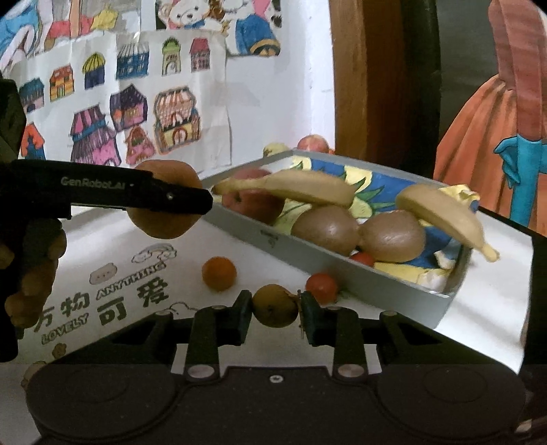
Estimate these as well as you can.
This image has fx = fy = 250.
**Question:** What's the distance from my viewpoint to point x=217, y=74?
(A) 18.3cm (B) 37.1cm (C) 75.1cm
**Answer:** (B) 37.1cm

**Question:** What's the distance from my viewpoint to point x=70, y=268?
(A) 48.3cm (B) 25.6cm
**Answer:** (B) 25.6cm

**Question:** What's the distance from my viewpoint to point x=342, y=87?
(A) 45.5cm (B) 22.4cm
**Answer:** (A) 45.5cm

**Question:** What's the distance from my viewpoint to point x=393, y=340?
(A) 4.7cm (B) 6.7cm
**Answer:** (B) 6.7cm

